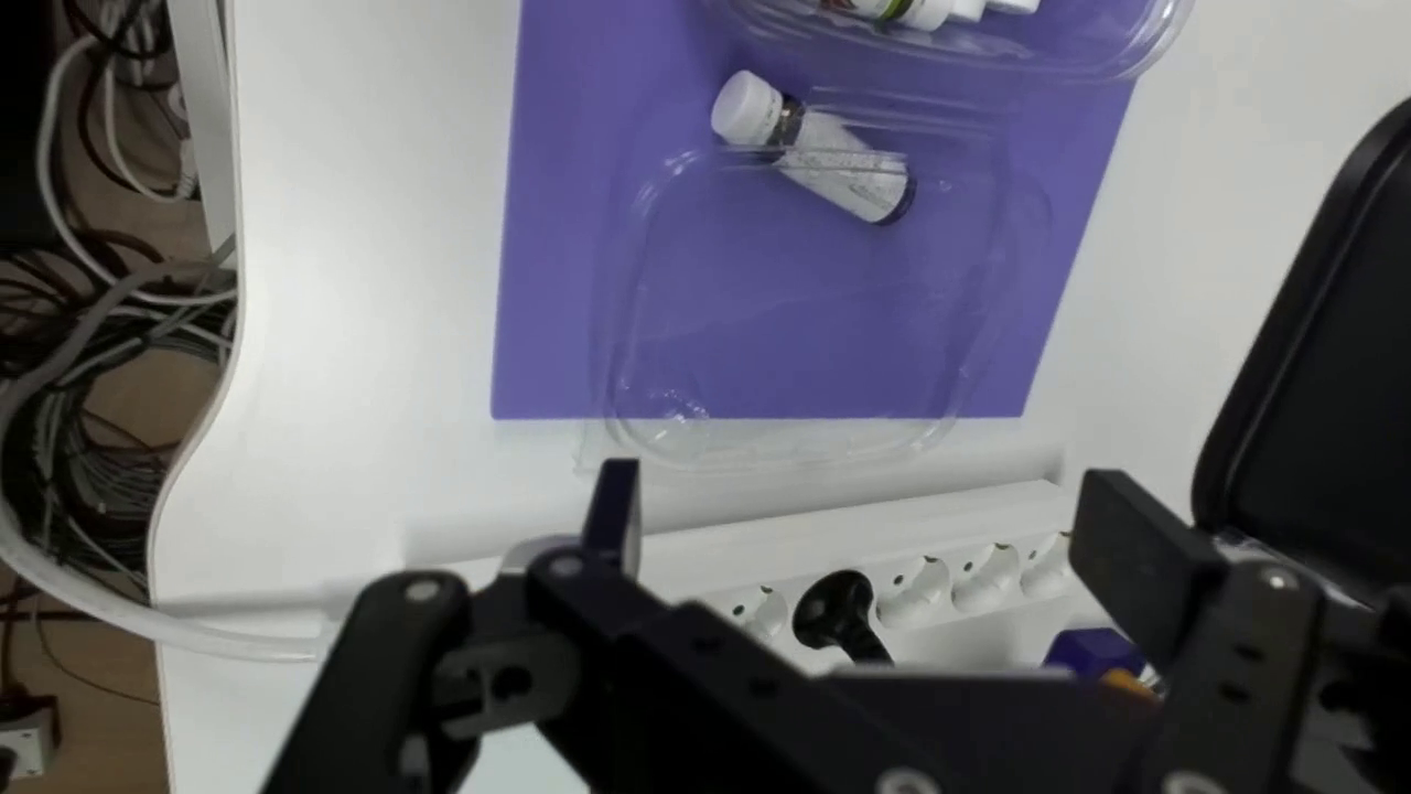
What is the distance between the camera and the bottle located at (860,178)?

28.7 centimeters

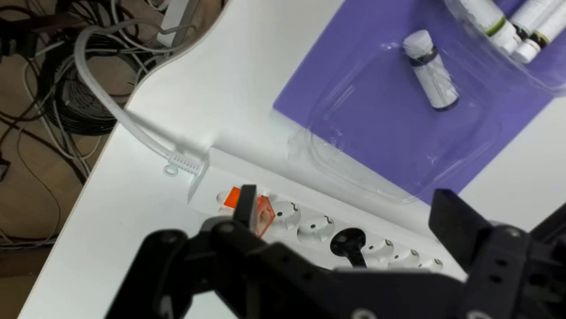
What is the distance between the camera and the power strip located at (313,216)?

32.6 centimeters

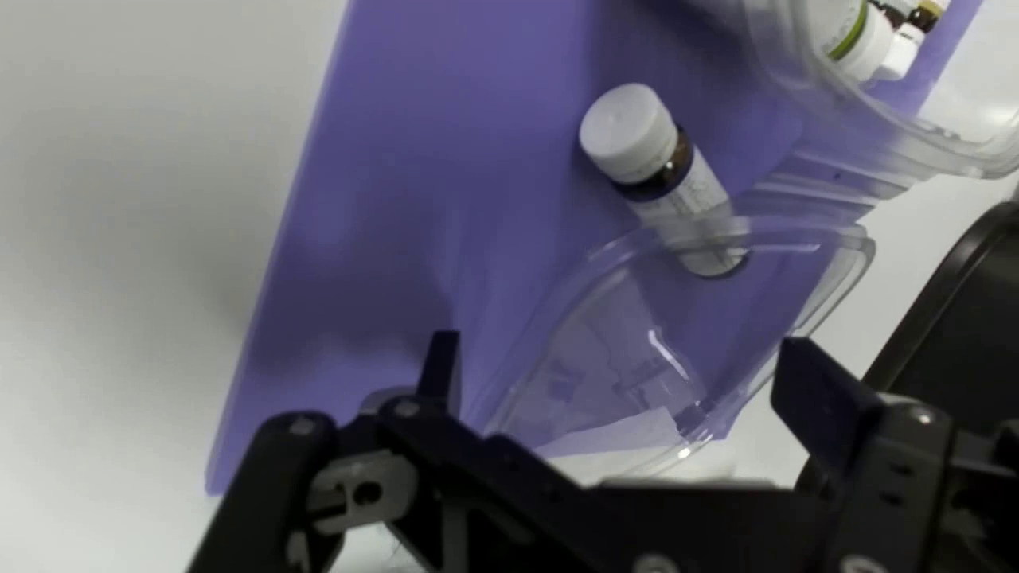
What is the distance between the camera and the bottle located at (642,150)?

14.7 centimeters

